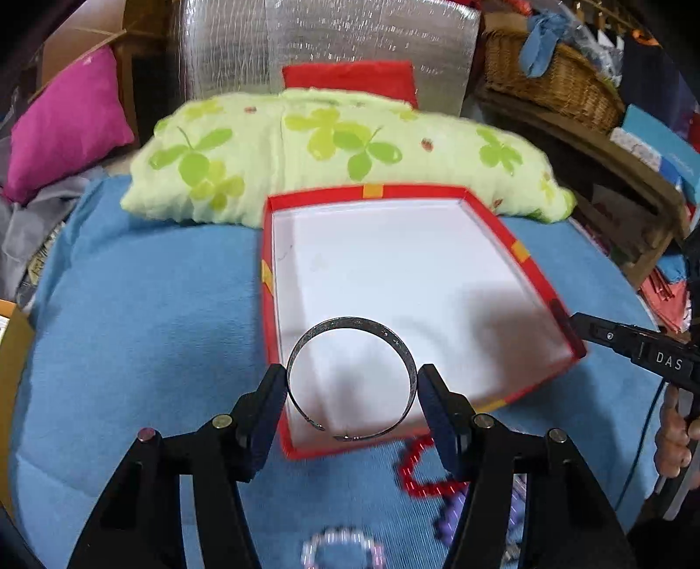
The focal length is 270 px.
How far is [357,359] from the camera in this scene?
19.2 centimetres

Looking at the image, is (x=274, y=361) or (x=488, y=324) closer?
(x=274, y=361)

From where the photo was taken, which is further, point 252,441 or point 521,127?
point 521,127

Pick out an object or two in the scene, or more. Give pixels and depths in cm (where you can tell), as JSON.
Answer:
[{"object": "pink cushion", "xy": [66, 123]}, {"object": "green-patterned pillow", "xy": [333, 149], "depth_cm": 29.1}, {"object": "wicker basket", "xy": [551, 83]}, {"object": "silver metal bangle", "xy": [350, 323]}, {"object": "red box", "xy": [516, 250], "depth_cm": 26.0}, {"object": "red bead bracelet", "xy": [416, 468]}]

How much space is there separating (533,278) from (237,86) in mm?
938

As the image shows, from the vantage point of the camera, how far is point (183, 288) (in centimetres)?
23.0

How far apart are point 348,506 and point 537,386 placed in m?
0.17

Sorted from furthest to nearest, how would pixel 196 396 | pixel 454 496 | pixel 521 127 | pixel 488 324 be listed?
pixel 521 127 > pixel 488 324 > pixel 196 396 > pixel 454 496

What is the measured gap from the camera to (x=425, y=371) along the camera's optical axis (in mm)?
104

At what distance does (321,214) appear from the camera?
1.012 ft

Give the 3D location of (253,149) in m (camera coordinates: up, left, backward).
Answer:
(0.178, 0.114, -0.265)

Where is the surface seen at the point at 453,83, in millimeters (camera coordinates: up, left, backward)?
(752, -361, -650)

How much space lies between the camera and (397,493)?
13.2cm

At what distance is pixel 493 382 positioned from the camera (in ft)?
0.60

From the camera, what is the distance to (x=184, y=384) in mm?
166

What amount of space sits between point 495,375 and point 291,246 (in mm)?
228

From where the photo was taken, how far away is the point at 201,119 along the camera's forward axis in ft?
0.88

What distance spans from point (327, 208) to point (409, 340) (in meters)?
0.19
